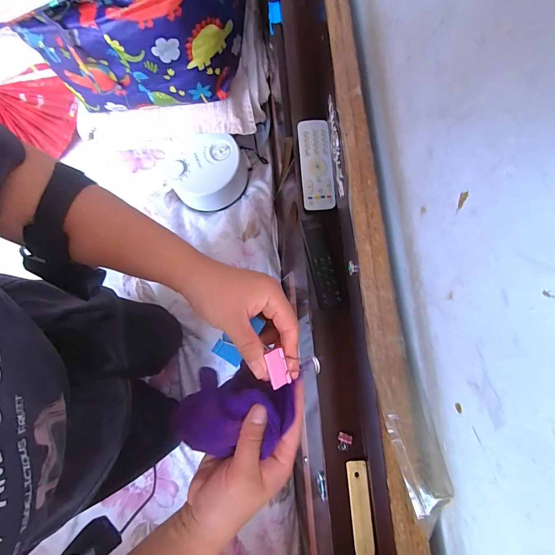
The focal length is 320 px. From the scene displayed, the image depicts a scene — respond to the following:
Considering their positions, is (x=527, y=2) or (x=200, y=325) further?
(x=200, y=325)

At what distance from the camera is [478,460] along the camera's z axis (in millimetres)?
263

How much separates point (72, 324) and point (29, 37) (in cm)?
58.6

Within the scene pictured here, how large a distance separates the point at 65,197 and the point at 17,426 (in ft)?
0.59

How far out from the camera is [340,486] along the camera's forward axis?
1.602 ft

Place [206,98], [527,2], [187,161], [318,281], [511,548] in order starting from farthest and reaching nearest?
[187,161] → [206,98] → [318,281] → [511,548] → [527,2]

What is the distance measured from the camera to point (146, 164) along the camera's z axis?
88.5 cm

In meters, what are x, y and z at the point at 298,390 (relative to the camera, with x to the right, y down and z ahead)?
(0.020, 0.105, 0.299)

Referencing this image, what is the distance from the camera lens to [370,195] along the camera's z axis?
40.4cm

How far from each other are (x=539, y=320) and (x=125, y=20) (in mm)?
692

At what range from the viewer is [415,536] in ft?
1.08

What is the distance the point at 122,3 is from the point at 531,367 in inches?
29.13

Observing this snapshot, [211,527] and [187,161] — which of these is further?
[187,161]

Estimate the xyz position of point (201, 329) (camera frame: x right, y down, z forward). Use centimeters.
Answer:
(-19.0, 13.1, 80.4)

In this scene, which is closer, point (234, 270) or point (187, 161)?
point (234, 270)

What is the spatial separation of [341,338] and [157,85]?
2.016ft

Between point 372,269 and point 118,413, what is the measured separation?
1.182ft

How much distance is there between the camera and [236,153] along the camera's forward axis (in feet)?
2.62

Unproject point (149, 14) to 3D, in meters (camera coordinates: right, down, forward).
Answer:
(-0.212, -0.437, 0.535)

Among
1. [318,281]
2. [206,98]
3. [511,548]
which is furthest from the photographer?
[206,98]

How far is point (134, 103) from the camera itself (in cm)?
70.7

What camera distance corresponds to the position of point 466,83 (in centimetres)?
24.5

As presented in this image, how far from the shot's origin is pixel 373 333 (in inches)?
14.31
